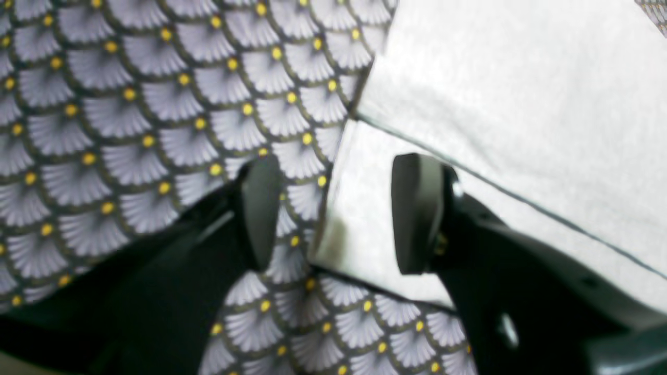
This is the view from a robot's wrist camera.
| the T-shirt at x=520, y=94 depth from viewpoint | 22.0 centimetres |
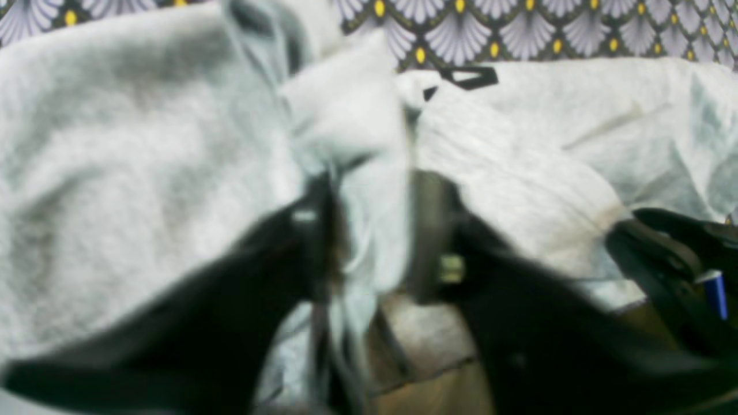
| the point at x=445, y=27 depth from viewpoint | 14.7 centimetres |
